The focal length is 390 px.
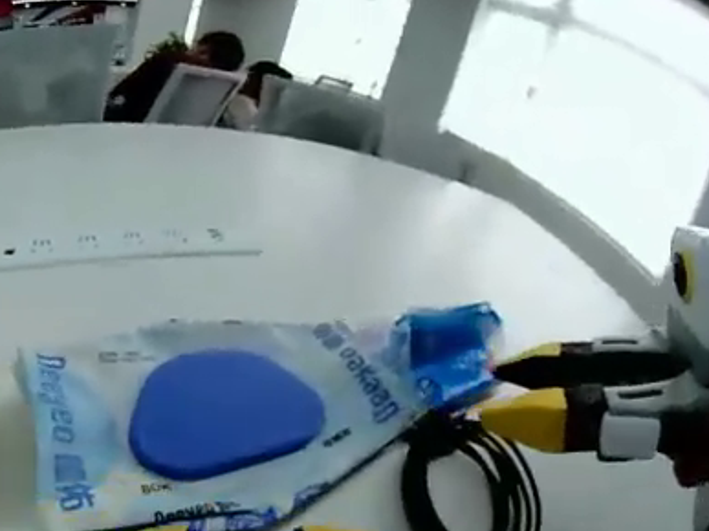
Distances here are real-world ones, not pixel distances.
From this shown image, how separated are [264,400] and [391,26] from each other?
354.0cm

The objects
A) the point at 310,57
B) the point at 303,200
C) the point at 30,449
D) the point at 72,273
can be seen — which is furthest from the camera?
the point at 310,57

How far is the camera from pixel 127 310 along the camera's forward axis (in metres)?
0.234

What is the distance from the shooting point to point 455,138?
8.607 feet

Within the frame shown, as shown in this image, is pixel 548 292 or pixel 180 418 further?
pixel 548 292

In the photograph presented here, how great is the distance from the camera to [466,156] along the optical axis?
255.7cm

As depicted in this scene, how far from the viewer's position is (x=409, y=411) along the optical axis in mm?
237

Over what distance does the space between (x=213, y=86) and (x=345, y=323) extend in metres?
1.461

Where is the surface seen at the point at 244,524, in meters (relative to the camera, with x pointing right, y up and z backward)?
(-0.044, -0.112, -0.137)

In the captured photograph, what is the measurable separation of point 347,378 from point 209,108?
1561mm

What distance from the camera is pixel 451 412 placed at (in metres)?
0.261

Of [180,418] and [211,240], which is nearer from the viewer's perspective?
[180,418]

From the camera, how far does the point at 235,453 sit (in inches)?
6.41

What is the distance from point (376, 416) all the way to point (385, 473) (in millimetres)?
36

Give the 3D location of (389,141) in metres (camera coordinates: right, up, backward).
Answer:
(0.317, 1.010, -3.077)

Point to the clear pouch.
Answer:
(222, 422)

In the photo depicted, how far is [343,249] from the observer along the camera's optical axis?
42.4 cm

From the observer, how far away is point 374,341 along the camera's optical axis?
0.269 metres
